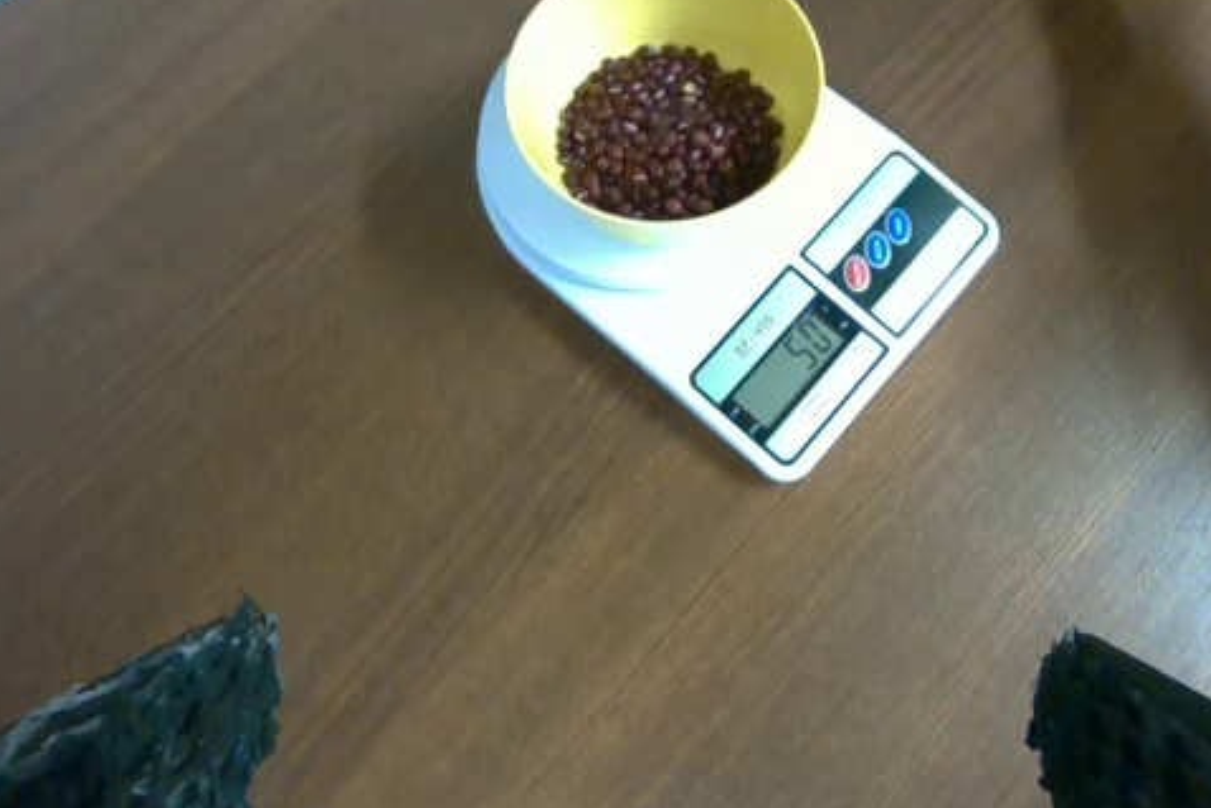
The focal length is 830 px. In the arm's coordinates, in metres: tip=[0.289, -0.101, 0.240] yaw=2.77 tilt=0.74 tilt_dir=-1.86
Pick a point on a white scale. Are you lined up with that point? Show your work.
White scale: pixel (773, 325)
Where the gripper would land, going straight down: (711, 635)
Error right in the image ≈ 0.026 m
Error up in the image ≈ 0.125 m
Image right, in the arm's axes = (cos(yaw), sin(yaw)) = (cos(2.77), sin(2.77)) = (-0.932, 0.363)
Image up, in the arm's axes = (-sin(yaw), cos(yaw)) = (-0.363, -0.932)
Move = error right × image right + error up × image up = 0.026 × (-0.932, 0.363) + 0.125 × (-0.363, -0.932) = (-0.070, -0.107) m
New position = tip + move = (0.289, -0.101) + (-0.070, -0.107) = (0.219, -0.208) m
Distance to move = √((-0.070)² + (-0.107)²) = 0.128 m
Lined up (within 0.02 m)? 0.128 ≥ 0.02, so no
